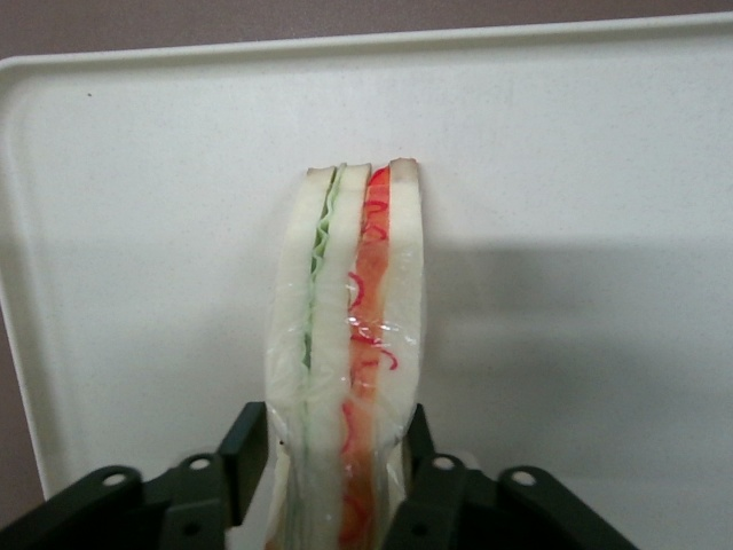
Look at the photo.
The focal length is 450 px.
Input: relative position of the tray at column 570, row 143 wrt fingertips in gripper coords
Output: Move 3.7 inches to the right, 4.1 inches up and 1.2 inches forward.
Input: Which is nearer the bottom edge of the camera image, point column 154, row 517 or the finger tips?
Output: Point column 154, row 517 is closer to the bottom edge than the finger tips.
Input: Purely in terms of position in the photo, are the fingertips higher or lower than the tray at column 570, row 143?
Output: The fingertips are lower in the photo.
